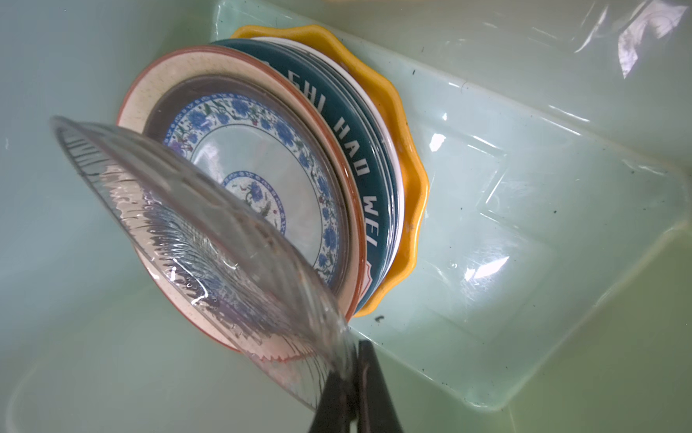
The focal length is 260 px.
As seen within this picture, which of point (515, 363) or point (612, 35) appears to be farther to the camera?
point (515, 363)

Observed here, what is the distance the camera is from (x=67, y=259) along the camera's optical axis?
0.580ft

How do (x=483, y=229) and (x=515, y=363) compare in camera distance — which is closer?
(x=483, y=229)

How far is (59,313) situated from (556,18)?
328mm

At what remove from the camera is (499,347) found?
0.19m

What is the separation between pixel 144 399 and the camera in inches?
6.37

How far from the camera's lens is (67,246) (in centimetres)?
17.4

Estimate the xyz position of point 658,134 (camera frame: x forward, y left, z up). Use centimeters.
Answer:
(12.3, -15.4, 3.8)

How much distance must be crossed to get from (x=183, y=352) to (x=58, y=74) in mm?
166

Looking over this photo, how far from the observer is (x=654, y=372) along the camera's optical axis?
121 millimetres

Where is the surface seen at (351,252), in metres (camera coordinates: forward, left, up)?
(0.139, -0.003, -0.018)

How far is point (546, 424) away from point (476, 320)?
66mm

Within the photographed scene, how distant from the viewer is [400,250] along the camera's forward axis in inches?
6.39

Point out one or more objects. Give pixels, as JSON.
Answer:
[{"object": "clear glass plate", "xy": [201, 234]}]

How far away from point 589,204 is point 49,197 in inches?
12.13

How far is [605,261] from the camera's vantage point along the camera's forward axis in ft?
0.49

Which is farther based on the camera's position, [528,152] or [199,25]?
[199,25]

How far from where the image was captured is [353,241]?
0.14 metres
